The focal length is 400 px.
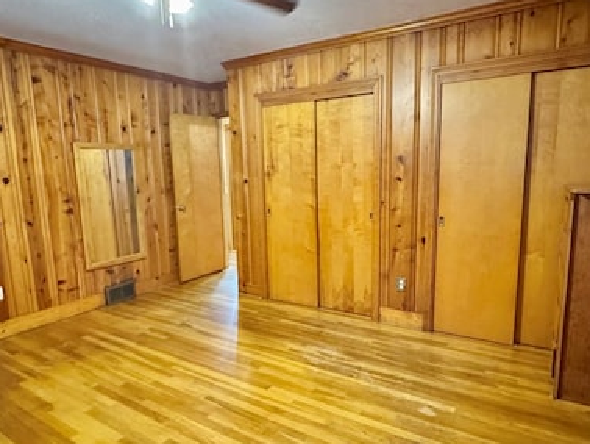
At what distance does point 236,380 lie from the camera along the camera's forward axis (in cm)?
256

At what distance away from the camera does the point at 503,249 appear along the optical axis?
9.64 feet

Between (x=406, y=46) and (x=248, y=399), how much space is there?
9.09ft

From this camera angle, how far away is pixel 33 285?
3531 mm

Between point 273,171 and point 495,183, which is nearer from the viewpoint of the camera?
point 495,183

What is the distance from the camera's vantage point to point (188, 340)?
3.18m

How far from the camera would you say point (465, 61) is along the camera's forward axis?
2934mm

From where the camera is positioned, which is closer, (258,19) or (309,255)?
(258,19)

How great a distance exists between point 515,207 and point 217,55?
9.49ft

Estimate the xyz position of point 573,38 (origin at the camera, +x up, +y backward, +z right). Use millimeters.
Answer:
(1166, -2600, 1779)

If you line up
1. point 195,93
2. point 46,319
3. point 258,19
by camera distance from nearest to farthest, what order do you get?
point 258,19
point 46,319
point 195,93

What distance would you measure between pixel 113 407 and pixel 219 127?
12.2ft

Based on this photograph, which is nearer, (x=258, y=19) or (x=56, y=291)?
(x=258, y=19)

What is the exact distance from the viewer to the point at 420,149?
318 centimetres

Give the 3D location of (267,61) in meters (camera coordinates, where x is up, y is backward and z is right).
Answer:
(1.49, -3.81, -0.26)

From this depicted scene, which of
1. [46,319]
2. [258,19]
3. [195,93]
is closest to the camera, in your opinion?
[258,19]

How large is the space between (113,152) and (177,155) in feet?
2.48

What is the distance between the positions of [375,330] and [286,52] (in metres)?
2.56

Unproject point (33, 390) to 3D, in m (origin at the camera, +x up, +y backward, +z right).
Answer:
(-1.06, -2.50, -1.65)

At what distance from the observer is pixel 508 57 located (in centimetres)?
279

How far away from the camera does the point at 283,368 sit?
8.92 ft

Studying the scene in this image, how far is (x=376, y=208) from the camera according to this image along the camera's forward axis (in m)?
3.43

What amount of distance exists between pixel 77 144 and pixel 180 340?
210 cm
